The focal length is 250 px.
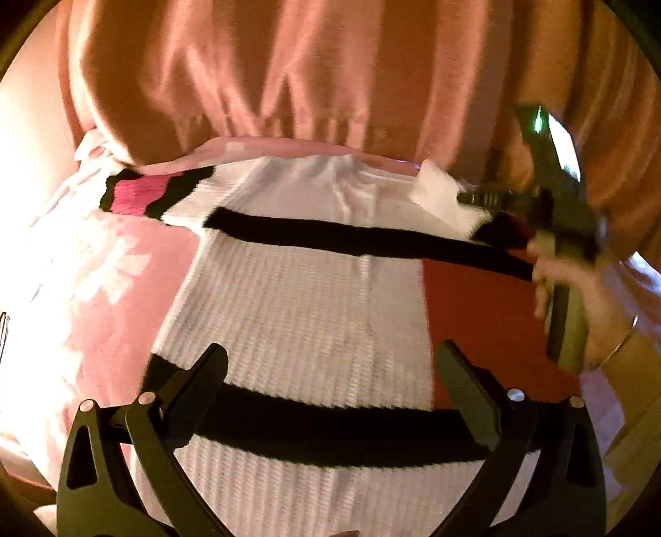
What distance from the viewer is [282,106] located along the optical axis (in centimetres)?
36.7

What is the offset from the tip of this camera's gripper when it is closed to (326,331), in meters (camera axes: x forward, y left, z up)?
(0.057, 0.001, -0.013)

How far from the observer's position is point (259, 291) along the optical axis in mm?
207

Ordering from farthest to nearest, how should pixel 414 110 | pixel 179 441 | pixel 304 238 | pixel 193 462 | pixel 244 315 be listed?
1. pixel 414 110
2. pixel 304 238
3. pixel 244 315
4. pixel 193 462
5. pixel 179 441

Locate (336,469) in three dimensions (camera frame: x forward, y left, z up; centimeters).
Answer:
(12.1, -0.5, -12.4)

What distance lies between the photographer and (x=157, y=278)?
21.1cm

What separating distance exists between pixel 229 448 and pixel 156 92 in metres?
0.52

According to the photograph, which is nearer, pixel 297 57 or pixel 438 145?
pixel 297 57

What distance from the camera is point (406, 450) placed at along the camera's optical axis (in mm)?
129

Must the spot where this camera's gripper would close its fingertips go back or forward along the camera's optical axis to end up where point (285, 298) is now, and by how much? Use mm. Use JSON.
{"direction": "forward", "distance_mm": 75}

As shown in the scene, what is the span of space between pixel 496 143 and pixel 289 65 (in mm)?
365

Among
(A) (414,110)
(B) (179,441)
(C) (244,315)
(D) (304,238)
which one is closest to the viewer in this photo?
(B) (179,441)

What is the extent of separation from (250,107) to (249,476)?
488mm

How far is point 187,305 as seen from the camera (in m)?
0.19

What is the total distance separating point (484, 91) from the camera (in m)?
0.25

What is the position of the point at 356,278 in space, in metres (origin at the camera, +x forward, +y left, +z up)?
(0.224, -0.025, -0.009)

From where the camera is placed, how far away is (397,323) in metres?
0.20

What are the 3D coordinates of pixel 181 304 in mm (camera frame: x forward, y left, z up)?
(187, 122, -31)

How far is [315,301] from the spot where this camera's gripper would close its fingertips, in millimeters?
76

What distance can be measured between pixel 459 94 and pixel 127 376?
1.677 feet

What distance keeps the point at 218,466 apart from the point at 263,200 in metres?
0.28

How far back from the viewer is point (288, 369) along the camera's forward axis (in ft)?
0.54

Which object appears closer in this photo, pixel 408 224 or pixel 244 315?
pixel 244 315

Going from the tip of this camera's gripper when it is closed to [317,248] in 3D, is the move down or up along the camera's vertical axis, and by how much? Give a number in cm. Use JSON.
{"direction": "up", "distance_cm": 5.4}

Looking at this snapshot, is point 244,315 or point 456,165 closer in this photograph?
point 244,315

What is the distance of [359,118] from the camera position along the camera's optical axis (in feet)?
1.21

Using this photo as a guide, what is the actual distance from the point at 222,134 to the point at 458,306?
1.630ft
